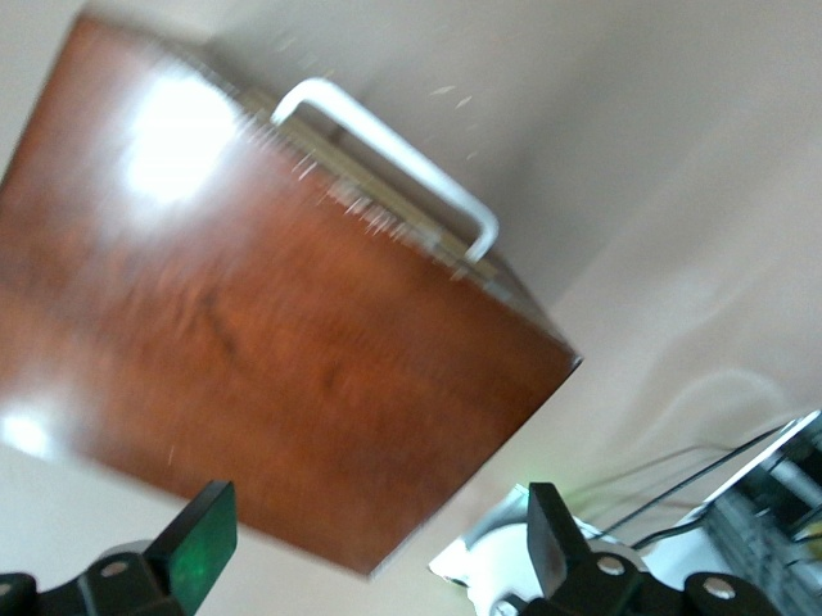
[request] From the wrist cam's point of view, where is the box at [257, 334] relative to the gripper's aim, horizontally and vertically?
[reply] 8.8 centimeters left and 3.6 centimeters up
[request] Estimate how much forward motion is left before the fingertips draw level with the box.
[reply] approximately 14.8 centimeters
